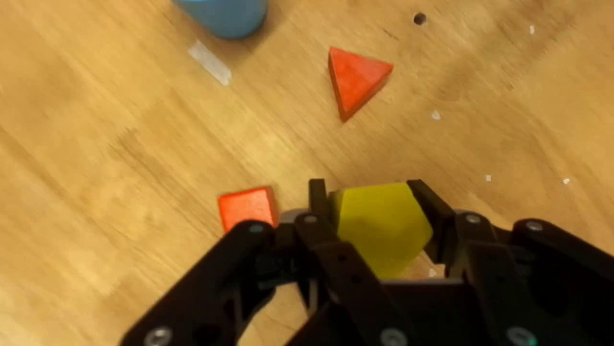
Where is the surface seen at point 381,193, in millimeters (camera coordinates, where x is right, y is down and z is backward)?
(30, 8, -146)

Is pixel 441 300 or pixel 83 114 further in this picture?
pixel 83 114

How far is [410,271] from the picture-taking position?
0.278 metres

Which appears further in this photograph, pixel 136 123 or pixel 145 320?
pixel 136 123

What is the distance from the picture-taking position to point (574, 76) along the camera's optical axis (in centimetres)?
27.4

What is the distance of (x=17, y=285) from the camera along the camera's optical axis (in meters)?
0.289

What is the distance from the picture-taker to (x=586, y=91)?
274mm

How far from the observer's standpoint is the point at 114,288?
284 millimetres

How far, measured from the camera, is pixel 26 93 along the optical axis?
291mm

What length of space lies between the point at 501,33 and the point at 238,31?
0.671ft

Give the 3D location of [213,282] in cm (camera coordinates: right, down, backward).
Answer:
(-2.5, 2.8, -9.1)

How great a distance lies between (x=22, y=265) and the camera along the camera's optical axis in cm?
28.9

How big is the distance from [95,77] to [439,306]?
1.013 ft

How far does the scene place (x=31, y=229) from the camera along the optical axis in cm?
28.9

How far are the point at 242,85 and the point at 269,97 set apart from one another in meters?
0.023

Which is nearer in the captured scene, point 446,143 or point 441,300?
point 441,300

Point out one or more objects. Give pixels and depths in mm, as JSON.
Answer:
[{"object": "cup", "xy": [233, 19], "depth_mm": 242}]

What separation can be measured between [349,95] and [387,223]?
12.3cm
